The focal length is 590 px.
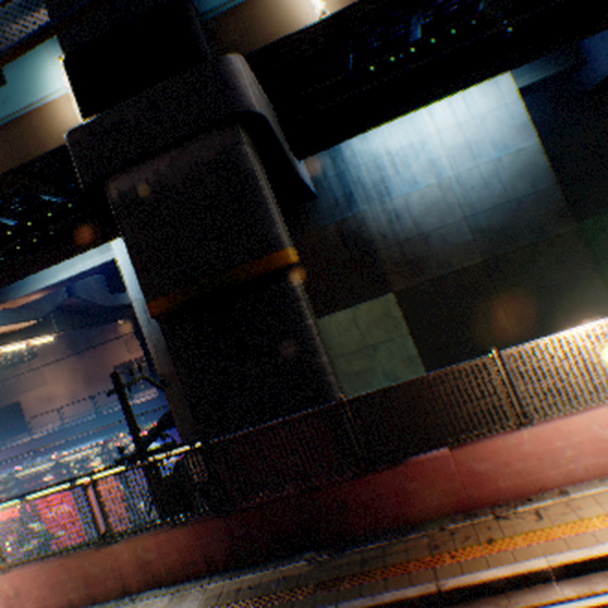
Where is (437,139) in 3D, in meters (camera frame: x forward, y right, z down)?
(20.60, 4.34, -5.68)

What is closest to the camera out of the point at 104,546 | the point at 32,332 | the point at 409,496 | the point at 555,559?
the point at 555,559

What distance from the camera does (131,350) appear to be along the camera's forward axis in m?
56.8

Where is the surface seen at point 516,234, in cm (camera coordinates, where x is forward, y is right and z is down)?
(2062, 673, -238)

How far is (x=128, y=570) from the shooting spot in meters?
10.9

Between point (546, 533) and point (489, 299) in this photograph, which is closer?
point (546, 533)

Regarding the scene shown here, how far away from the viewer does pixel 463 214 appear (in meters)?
20.7

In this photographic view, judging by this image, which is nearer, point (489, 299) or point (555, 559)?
point (555, 559)

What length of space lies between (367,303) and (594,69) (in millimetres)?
10139

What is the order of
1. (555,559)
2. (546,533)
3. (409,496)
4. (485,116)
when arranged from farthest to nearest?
1. (485,116)
2. (409,496)
3. (546,533)
4. (555,559)

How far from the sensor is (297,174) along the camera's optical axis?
595 inches

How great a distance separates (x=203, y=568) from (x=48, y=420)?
176 feet

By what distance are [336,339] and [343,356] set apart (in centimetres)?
63

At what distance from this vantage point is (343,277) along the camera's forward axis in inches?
838

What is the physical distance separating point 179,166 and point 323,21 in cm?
431

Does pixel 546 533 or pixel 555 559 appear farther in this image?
pixel 546 533

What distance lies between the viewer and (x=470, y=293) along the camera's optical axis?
20918mm

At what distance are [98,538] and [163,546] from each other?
4.17 feet

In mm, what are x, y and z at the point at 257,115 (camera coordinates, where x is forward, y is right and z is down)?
(11840, -1015, -3912)

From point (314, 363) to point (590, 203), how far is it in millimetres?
15006

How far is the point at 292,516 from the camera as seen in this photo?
10.5 meters

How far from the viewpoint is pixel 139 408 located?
35.1 metres

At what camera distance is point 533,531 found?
9077mm
